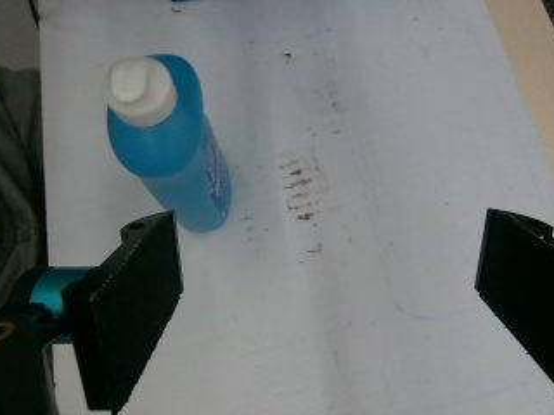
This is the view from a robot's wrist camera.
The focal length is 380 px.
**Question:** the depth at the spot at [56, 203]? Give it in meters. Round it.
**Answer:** The camera is 0.36 m from the spot at [56, 203].

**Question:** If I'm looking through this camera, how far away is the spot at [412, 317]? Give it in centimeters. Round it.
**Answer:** Close to 34 cm.

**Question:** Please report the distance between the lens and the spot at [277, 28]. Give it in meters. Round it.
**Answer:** Estimated at 0.42 m.

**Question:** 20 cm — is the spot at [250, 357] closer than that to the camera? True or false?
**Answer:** False.

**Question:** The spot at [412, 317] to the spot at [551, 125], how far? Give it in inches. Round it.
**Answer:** My estimate is 11 in.

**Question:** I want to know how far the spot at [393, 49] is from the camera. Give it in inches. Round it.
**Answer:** Around 16 in.

